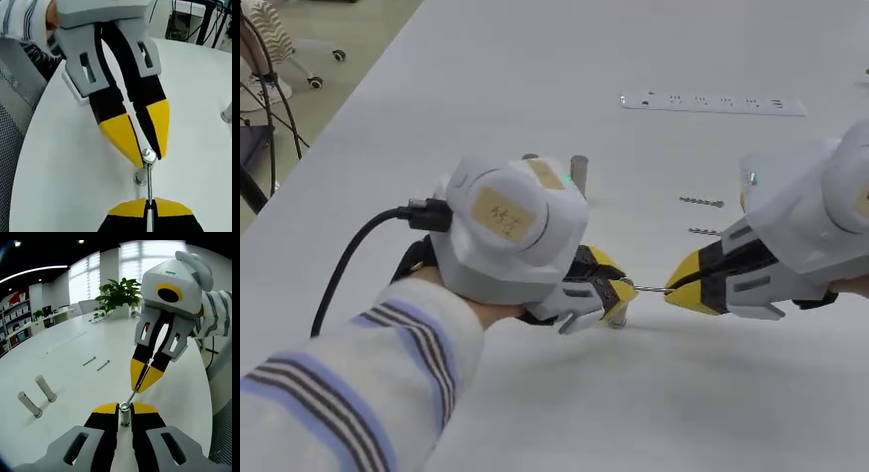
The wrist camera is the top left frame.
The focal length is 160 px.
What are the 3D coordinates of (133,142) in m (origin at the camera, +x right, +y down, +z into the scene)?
(0.012, 0.020, 0.114)

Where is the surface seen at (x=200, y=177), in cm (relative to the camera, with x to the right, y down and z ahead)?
(10.3, 7.7, 16.6)

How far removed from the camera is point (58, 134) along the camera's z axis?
21.6 cm

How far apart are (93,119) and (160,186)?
0.130m

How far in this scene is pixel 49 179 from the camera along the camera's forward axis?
0.566 ft

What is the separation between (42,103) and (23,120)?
0.046m

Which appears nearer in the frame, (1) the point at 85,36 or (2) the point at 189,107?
(1) the point at 85,36

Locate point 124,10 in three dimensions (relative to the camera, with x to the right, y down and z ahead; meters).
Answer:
(0.003, -0.084, 0.106)

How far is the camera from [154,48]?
0.419ft

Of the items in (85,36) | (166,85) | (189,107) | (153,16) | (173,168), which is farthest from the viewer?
(153,16)

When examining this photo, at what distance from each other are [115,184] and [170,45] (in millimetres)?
401

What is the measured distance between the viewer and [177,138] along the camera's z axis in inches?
8.12

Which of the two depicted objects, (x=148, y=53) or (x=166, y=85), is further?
(x=166, y=85)

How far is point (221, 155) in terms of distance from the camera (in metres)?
0.184

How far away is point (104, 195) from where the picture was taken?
0.527 ft

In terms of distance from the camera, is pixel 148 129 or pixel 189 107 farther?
pixel 189 107

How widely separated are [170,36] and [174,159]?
2.265m

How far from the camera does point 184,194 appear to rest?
154mm

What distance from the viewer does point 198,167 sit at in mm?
175

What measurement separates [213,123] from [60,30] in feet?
0.810

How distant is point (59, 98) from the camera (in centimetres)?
26.5

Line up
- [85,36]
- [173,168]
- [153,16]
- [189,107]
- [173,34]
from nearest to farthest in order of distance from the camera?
[85,36]
[173,168]
[189,107]
[153,16]
[173,34]
